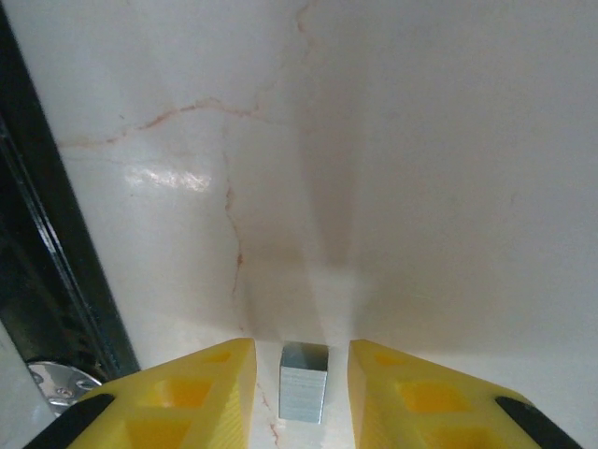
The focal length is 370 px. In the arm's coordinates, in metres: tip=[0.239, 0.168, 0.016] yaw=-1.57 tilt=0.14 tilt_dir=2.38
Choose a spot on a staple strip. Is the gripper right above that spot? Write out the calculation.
Staple strip: at (304, 383)
Where the gripper would land: (303, 343)
Error right in the image: about 0.000 m
Error up in the image: about -0.017 m
Image right, in the arm's axes = (cos(yaw), sin(yaw)) = (cos(-1.57), sin(-1.57)) = (0.001, -1.000)
Image up, in the arm's axes = (-sin(yaw), cos(yaw)) = (1.000, 0.001)
Move = error right * image right + error up * image up = 0.000 * (0.001, -1.000) + (-0.017) * (1.000, 0.001) = (-0.017, 0.000) m
Target = tip + move = (0.239, 0.168) + (-0.017, 0.000) = (0.222, 0.168) m
Distance to move = sqrt((-0.017)^2 + 0.000^2) = 0.017 m
Lined up (within 0.02 m)? 0.017 < 0.02, so yes
